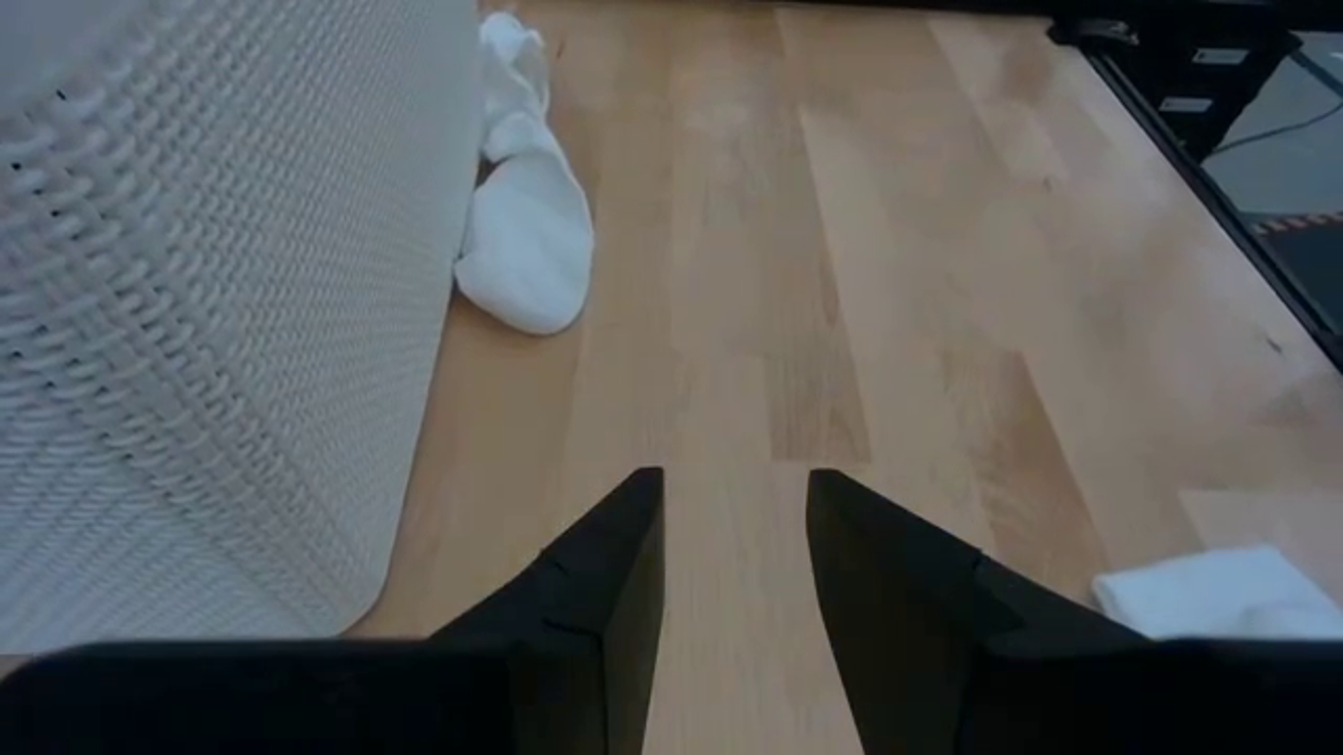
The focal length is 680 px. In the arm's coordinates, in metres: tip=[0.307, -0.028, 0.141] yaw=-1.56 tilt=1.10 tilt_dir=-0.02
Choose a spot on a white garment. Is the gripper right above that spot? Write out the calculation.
White garment: at (525, 265)
Where the gripper would land: (679, 751)
Error right in the image ≈ -0.078 m
Error up in the image ≈ 0.208 m
Image right, in the arm's axes = (cos(yaw), sin(yaw)) = (cos(-1.56), sin(-1.56)) = (0.011, -1.000)
Image up, in the arm's axes = (-sin(yaw), cos(yaw)) = (1.000, 0.011)
Move = error right * image right + error up * image up = -0.078 * (0.011, -1.000) + 0.208 * (1.000, 0.011) = (0.207, 0.080) m
Goal = tip + move = (0.307, -0.028) + (0.207, 0.080) = (0.514, 0.052) m
Distance to move = sqrt(0.207^2 + 0.080^2) = 0.222 m
Lined up (within 0.02 m)? 0.222 >= 0.02, so no
